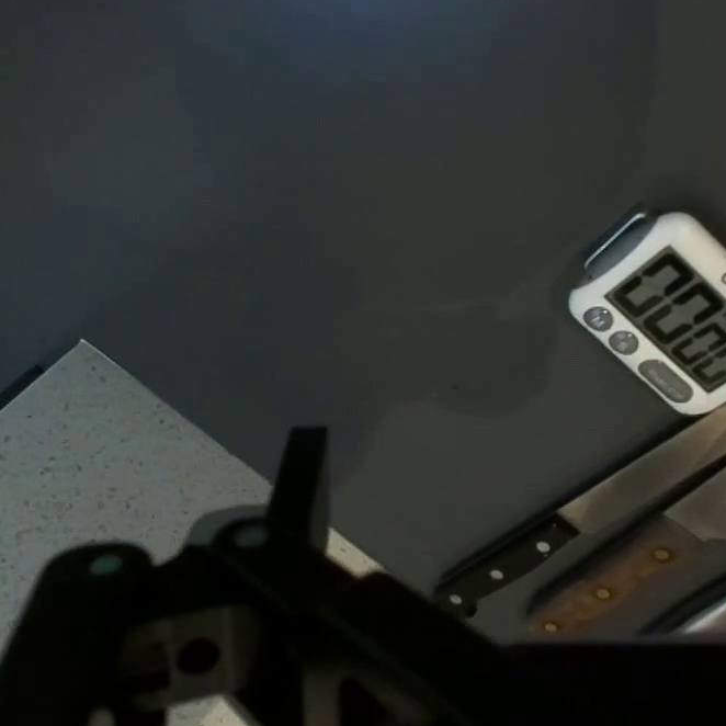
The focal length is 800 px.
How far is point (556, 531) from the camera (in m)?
0.42
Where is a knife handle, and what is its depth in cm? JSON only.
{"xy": [656, 554], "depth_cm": 41.1}
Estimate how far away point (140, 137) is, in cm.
38.1
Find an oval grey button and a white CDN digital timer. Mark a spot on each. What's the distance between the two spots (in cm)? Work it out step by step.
Oval grey button: pixel (661, 375), depth ≈ 33.7 cm
White CDN digital timer: pixel (671, 304), depth ≈ 32.1 cm
Offset in the image plane ≈ 2.8 cm
Depth offset = 33.7 − 32.1 = 1.6 cm
Distance = √(offset in the image plane² + depth offset²) = √(2.8² + 1.6²) = 3.2 cm
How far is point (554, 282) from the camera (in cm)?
35.8
